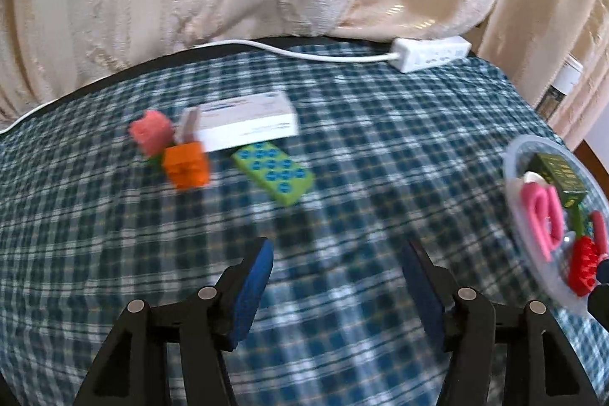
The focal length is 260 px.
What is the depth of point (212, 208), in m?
0.178
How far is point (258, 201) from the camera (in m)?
0.188
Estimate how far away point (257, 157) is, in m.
0.195
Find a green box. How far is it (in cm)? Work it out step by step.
Location: (286, 180)
Edge pixels: (259, 185), (286, 154)
Size in the image = sqrt((286 - 259)^2 + (185 - 154)^2) = 41 px
Actual size: about 3.2 cm
Depth = focal length * actual size / size in the image = 260 * 3.2 / 41 = 20.3 cm
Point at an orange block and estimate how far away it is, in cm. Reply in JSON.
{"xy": [186, 163], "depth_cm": 16.5}
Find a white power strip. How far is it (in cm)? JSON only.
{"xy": [415, 54], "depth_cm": 31.9}
